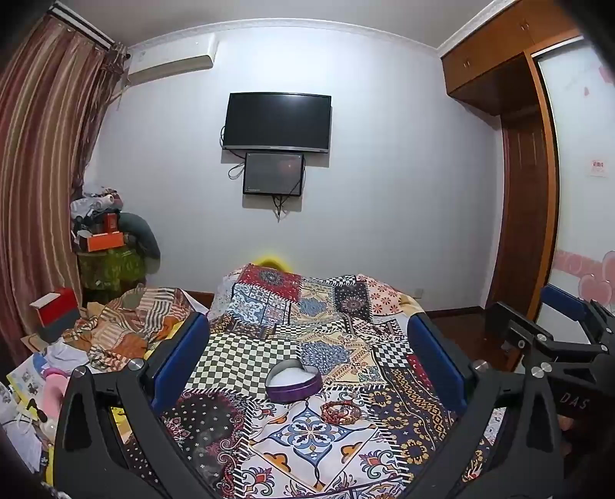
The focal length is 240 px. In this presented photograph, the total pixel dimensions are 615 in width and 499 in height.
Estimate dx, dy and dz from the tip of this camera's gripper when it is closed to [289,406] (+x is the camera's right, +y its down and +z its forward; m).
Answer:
(-0.032, 0.233, 0.202)

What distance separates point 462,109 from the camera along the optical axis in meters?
1.555

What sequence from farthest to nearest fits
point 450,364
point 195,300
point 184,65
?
point 184,65, point 195,300, point 450,364

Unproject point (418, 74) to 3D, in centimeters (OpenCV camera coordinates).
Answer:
(96.0, -150.6, 147.4)

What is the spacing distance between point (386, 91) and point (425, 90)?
15.42 inches

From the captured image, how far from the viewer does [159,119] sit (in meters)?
1.405

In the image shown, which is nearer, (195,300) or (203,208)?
(195,300)

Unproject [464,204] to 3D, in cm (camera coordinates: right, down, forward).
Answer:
(136.1, -37.6, 171.8)

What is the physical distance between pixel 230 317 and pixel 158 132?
1.666 m

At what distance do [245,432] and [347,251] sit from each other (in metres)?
1.531

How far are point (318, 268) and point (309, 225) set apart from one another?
332 millimetres

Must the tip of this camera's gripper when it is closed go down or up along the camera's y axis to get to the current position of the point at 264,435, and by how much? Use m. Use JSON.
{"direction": "down", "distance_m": 0.235}

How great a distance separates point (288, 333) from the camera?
2.042ft

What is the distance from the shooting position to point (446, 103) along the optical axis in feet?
5.043

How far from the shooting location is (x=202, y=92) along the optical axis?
139.9 centimetres

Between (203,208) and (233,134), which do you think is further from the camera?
(203,208)

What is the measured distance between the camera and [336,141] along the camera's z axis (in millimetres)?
1559

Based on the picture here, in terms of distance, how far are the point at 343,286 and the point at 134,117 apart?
6.895 ft

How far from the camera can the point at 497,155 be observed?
1650 millimetres

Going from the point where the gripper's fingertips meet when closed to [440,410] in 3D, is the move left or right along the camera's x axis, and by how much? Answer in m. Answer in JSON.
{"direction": "right", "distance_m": 0.219}

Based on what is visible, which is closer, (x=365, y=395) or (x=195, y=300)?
(x=365, y=395)

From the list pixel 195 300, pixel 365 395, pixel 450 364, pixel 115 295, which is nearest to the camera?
pixel 450 364

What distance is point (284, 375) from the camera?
39.3 cm

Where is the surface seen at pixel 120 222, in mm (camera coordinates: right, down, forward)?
(-1268, -166, 1225)

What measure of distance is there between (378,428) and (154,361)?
326mm

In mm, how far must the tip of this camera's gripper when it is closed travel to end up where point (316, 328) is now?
526

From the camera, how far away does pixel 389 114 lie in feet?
5.045
